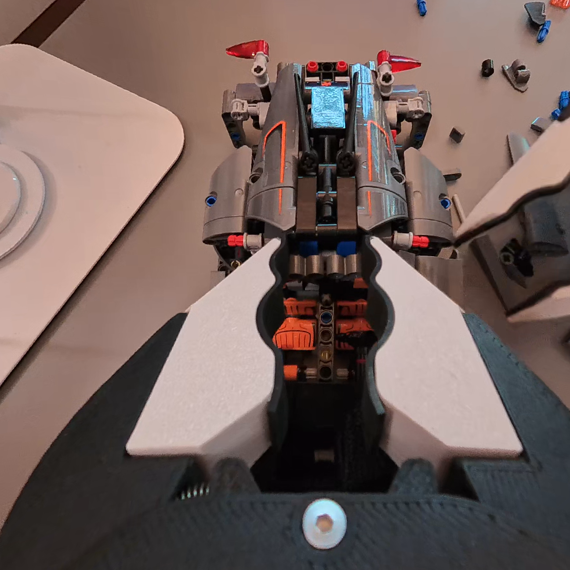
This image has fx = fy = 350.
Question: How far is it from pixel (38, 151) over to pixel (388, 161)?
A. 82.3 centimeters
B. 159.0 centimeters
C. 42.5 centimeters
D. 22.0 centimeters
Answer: D

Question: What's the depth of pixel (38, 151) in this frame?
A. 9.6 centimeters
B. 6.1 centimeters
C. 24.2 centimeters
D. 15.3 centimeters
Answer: C

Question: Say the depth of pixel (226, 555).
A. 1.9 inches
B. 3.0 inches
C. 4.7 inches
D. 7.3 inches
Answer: A

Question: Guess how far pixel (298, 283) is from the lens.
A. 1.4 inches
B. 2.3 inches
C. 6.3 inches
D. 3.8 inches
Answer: C

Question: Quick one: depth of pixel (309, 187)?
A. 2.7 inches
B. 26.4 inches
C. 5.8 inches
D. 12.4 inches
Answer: C

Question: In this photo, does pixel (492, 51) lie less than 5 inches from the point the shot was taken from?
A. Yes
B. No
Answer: B

